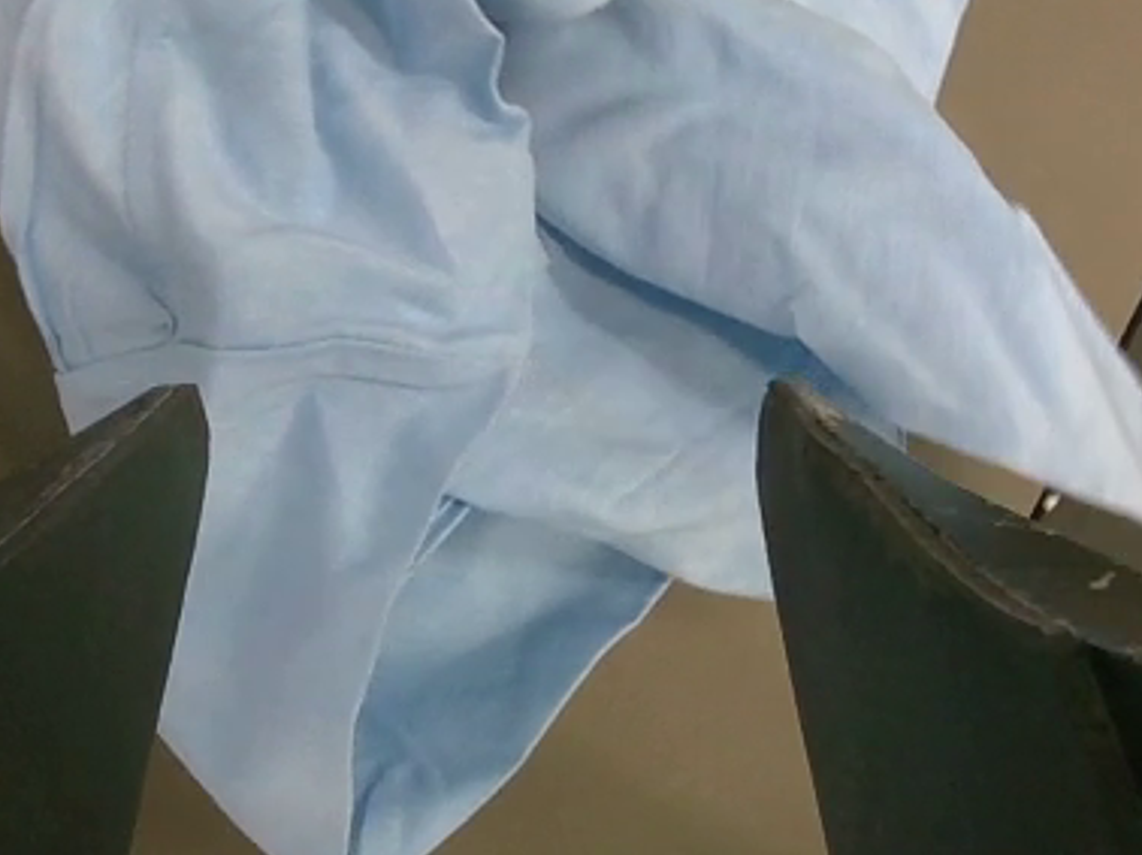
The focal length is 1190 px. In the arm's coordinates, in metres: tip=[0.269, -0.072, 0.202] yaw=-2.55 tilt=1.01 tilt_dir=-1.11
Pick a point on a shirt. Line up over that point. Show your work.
Shirt: at (481, 143)
Where the gripper would land: (388, 416)
Offset right in the picture ≈ 0.020 m
Offset up in the picture ≈ 0.058 m
Picture right, in the arm's axes = (cos(yaw), sin(yaw)) = (cos(-2.55), sin(-2.55)) = (-0.830, -0.558)
Picture up, in the arm's axes = (-sin(yaw), cos(yaw)) = (0.558, -0.830)
Move = offset right · picture right + offset up · picture up = 0.020 · (-0.830, -0.558) + 0.058 · (0.558, -0.830) = (0.016, -0.059) m
Target = tip + move = (0.269, -0.072) + (0.016, -0.059) = (0.285, -0.131) m
Length of the move = √(0.016² + (-0.059)²) = 0.061 m
Lined up already (within 0.02 m)? 0.061 ≥ 0.02, so no
